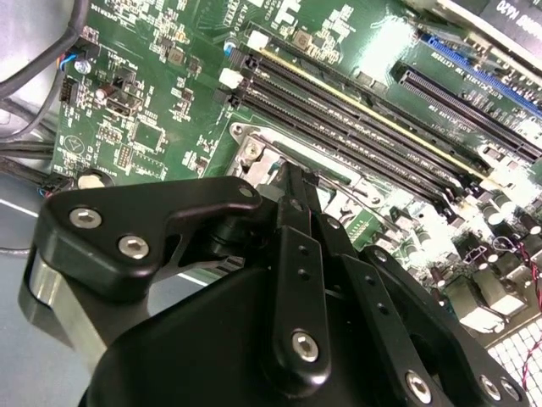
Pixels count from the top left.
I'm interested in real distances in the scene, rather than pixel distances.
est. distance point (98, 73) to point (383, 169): 16.4 cm
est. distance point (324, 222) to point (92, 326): 8.4 cm
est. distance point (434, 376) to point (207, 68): 16.2 cm
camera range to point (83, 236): 6.8 cm
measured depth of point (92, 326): 6.4 cm
